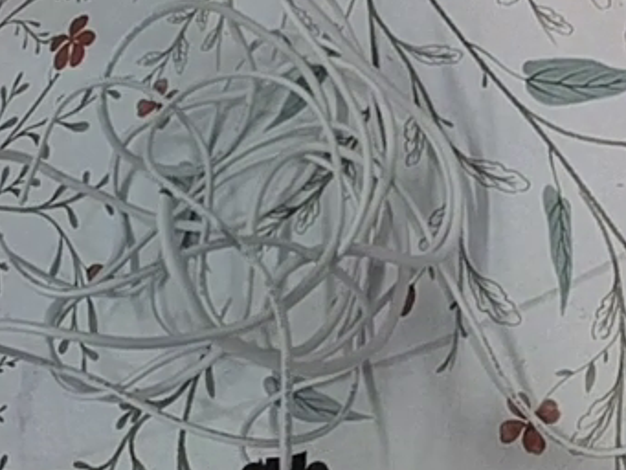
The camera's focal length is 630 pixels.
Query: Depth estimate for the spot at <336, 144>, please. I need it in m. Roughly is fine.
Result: 0.16 m
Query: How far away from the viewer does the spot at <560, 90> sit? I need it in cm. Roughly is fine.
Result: 15 cm
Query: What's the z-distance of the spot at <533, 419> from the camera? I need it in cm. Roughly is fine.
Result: 14 cm
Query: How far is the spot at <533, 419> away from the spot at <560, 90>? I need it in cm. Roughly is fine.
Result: 8 cm
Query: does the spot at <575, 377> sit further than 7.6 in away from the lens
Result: no
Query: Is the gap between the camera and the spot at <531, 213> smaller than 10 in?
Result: yes
